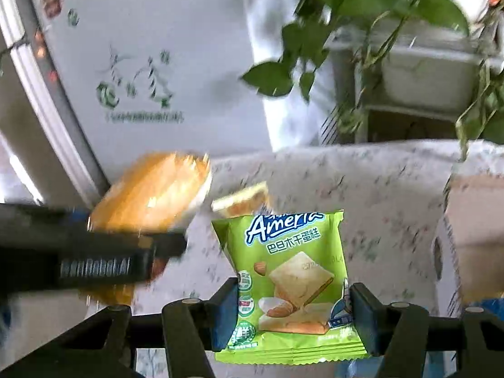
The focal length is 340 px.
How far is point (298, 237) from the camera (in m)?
0.147
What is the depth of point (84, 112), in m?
0.611
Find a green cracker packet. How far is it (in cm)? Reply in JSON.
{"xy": [296, 318], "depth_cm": 13.0}
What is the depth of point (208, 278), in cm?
32.4
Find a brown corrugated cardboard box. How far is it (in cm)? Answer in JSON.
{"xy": [497, 219], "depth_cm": 26.4}
